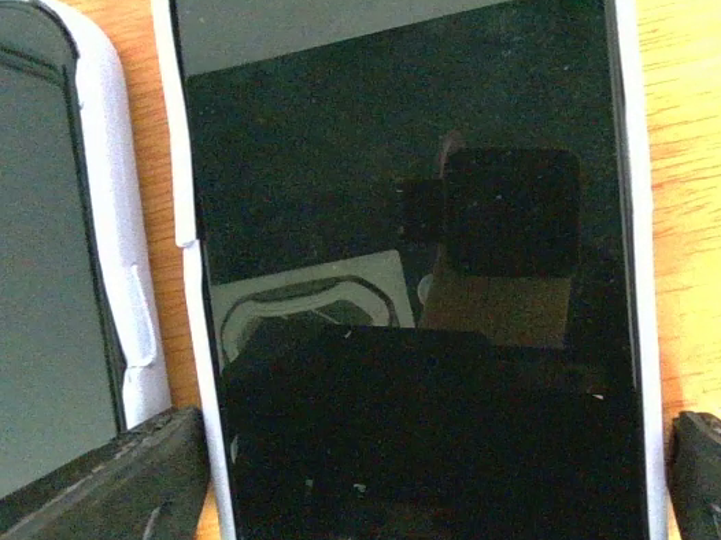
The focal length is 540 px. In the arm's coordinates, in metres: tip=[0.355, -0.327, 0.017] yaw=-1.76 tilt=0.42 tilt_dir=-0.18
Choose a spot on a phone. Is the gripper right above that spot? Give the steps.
Phone: pixel (409, 147)
Going straight down, the gripper lands at: (437, 442)
Offset right in the picture ≈ -0.005 m
Offset up in the picture ≈ 0.051 m
Picture right, in the arm's axes = (cos(yaw), sin(yaw)) = (cos(-1.76), sin(-1.76)) = (-0.188, -0.982)
Picture up, in the arm's axes = (-sin(yaw), cos(yaw)) = (0.982, -0.188)
Move = offset right * picture right + offset up * picture up = -0.005 * (-0.188, -0.982) + 0.051 * (0.982, -0.188) = (0.051, -0.005) m
Goal = tip + move = (0.355, -0.327) + (0.051, -0.005) = (0.406, -0.332) m
Length of the move = sqrt(0.051^2 + (-0.005)^2) = 0.051 m
Lined up (within 0.02 m)? 0.051 >= 0.02, so no
